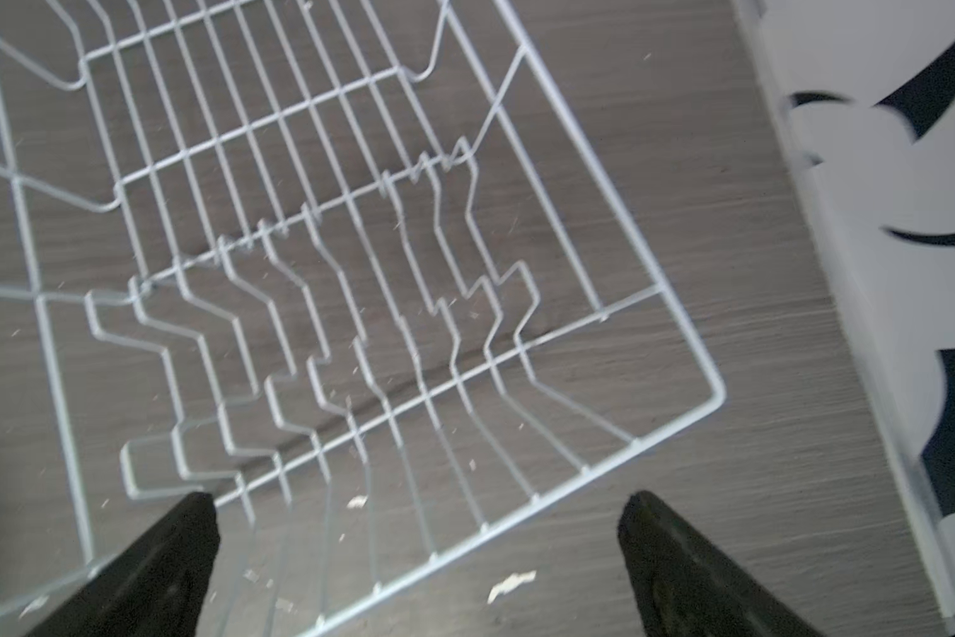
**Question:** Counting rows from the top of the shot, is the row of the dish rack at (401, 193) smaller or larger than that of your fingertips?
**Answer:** Smaller.

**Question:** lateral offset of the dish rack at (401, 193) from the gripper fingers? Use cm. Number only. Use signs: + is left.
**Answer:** 2.3

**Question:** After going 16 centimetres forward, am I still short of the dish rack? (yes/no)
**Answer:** Yes.

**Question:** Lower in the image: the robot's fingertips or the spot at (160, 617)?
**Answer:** The spot at (160, 617).

